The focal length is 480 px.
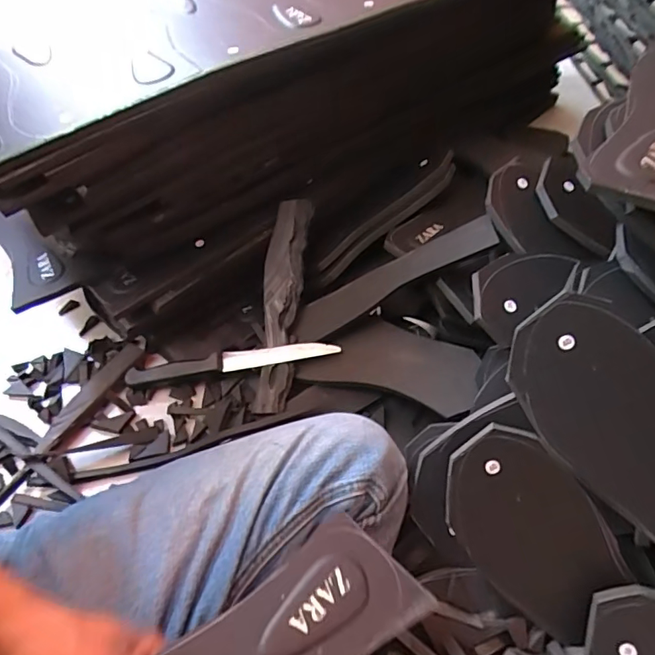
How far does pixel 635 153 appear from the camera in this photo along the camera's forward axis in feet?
1.16

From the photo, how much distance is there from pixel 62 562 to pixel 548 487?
367 mm

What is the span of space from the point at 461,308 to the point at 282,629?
1.064 ft

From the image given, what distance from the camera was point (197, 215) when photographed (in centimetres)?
55.8

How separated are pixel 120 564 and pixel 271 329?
28.9 cm

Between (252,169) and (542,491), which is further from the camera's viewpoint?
(252,169)

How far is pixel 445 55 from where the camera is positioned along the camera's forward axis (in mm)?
623

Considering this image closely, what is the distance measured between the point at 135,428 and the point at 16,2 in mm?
694

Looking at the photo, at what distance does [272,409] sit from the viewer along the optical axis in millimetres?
534

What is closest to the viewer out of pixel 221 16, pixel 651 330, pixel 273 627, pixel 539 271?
pixel 273 627

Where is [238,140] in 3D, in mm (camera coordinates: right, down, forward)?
(-99, -207, 520)

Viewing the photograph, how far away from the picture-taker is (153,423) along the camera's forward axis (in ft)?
1.83

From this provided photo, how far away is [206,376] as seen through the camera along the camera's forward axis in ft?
1.87

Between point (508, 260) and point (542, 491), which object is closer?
point (542, 491)

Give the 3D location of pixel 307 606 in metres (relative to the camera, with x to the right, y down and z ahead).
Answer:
(-0.013, 0.178, 0.314)

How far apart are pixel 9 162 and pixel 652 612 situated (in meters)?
0.61

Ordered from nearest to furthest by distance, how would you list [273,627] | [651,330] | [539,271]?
[273,627] < [651,330] < [539,271]

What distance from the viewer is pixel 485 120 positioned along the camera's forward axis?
29.51 inches

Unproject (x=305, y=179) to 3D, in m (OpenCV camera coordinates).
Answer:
(-0.029, -0.193, 0.615)

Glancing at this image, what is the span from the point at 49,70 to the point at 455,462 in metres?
0.91

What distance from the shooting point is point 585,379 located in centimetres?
36.0

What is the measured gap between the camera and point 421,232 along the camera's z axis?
0.58 m

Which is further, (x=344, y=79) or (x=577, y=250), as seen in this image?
(x=344, y=79)
